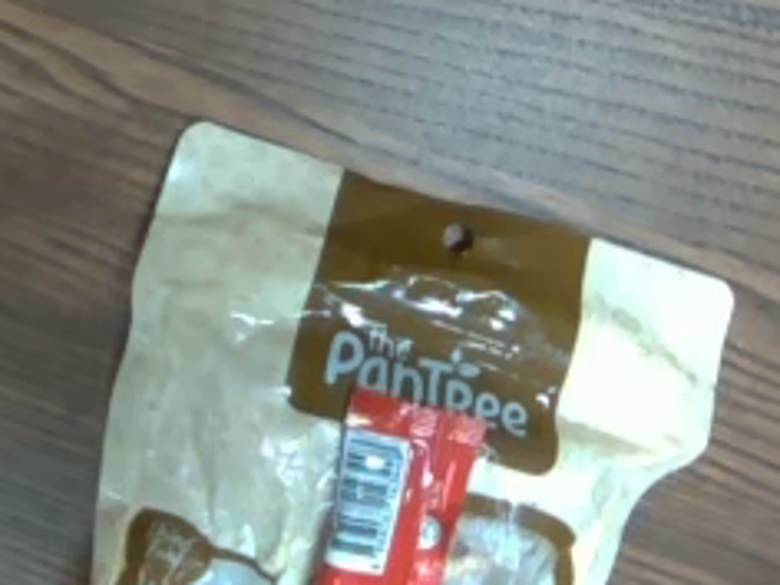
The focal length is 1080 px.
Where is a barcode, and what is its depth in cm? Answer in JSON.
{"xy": [375, 454], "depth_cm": 25.8}
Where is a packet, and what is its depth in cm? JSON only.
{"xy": [332, 282], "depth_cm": 27.1}
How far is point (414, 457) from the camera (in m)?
0.259
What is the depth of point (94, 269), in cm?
28.9
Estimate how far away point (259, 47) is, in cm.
28.7
